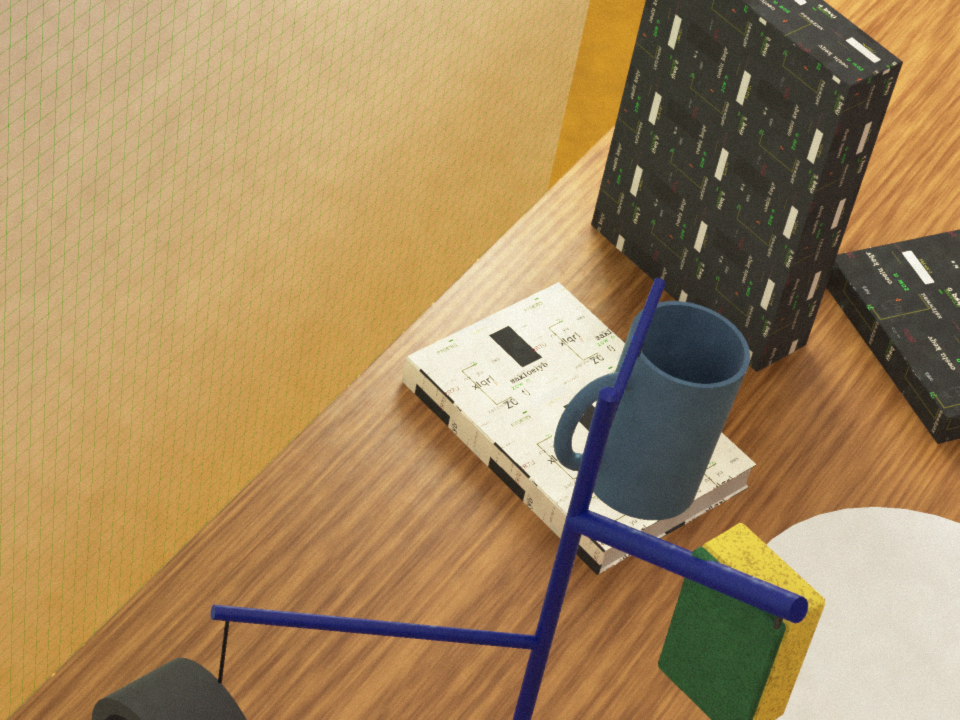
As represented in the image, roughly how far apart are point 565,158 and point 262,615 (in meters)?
2.059

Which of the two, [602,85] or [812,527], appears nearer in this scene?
[812,527]

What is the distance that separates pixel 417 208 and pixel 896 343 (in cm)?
66.8

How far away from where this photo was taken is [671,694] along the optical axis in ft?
5.331

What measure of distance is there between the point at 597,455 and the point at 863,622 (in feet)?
1.659

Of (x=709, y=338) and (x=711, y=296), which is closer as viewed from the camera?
(x=709, y=338)

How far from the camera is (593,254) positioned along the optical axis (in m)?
1.911

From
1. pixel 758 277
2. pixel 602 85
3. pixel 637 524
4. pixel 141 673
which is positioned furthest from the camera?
pixel 602 85

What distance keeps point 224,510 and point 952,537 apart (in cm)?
50.4

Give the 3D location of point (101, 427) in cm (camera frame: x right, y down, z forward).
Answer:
(-30.4, 5.4, 200.8)

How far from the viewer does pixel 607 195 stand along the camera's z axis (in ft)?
6.240

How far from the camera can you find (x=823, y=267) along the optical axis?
1806 millimetres

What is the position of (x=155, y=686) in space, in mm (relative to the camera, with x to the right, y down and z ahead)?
(-172, 173, 1323)

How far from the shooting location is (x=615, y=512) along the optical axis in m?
1.695

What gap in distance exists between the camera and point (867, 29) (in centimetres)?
216.5

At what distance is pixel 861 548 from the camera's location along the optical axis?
5.657 feet

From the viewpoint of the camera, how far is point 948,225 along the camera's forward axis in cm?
199.7

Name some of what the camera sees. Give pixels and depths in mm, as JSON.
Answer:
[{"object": "sponge", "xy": [738, 636], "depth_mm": 1214}, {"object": "box", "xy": [744, 156], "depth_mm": 1762}]
